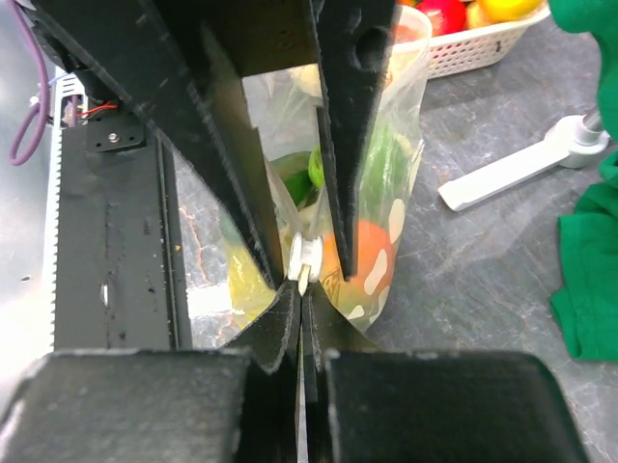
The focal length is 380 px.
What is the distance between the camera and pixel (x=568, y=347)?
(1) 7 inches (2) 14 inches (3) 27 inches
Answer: 2
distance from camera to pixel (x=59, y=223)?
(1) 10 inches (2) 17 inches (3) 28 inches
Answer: 2
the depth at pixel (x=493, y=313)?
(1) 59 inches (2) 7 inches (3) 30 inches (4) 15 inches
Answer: 4
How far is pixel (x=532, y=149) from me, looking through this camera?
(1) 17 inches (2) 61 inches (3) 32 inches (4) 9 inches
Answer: 1
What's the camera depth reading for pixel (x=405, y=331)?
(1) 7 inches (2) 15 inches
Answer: 2
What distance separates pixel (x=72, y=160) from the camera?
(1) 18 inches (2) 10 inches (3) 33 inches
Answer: 1
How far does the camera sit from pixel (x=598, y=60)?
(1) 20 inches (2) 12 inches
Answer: 1
